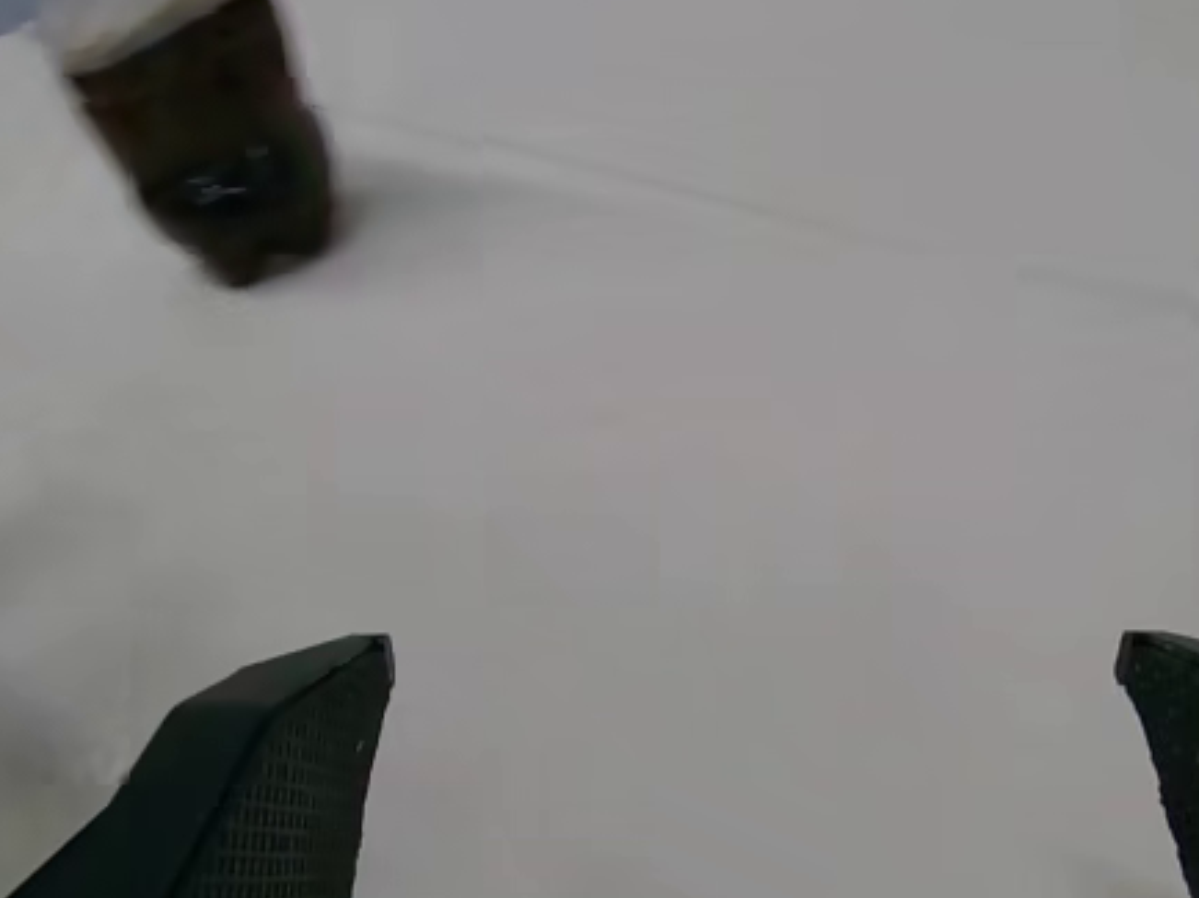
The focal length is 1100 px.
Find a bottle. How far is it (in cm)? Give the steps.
Pixel: (158, 23)
Edge pixels: (85, 111), (284, 47)
Apparent size = √((284 − 85)² + (111 − 47)²) = 209 px
Real size ≈ 6.1 cm
Depth = focal length × real size / apparent size = 1100 × 6.1 / 209 = 32.1 cm
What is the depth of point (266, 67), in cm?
32.9
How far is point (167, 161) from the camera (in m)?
0.327
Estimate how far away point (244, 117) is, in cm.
32.9
